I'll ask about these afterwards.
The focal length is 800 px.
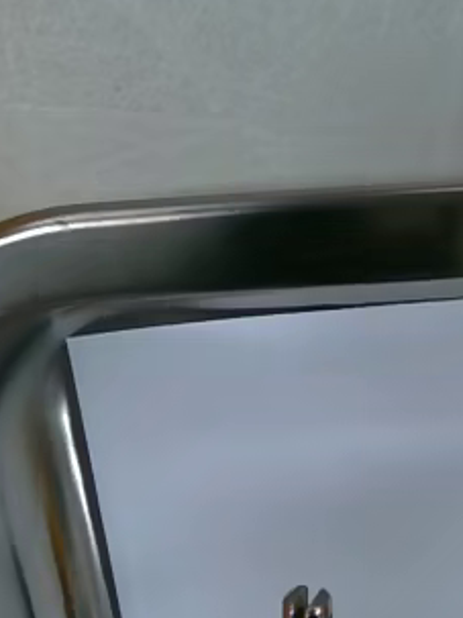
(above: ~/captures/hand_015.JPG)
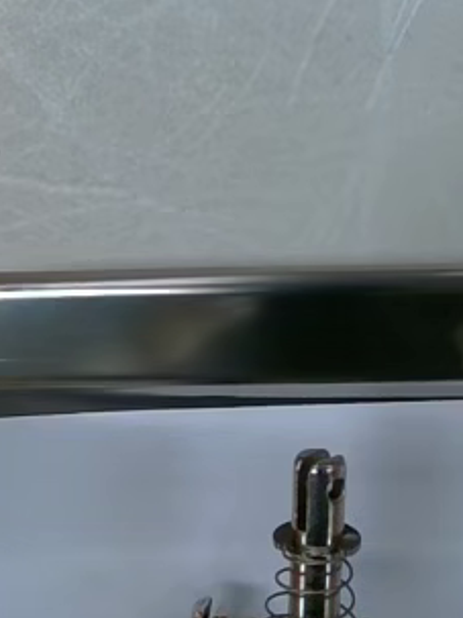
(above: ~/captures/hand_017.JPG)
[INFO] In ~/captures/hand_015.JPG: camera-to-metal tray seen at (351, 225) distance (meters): 0.095
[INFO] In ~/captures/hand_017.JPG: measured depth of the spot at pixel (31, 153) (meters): 0.110
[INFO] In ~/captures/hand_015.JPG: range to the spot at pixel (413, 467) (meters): 0.138
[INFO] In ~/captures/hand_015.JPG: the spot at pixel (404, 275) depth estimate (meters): 0.097
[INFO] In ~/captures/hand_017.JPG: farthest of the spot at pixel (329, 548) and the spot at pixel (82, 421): spot at pixel (82, 421)
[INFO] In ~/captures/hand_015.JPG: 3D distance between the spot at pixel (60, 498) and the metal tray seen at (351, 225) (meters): 0.074
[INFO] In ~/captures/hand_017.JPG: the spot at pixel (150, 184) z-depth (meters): 0.110
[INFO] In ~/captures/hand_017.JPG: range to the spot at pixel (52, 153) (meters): 0.110
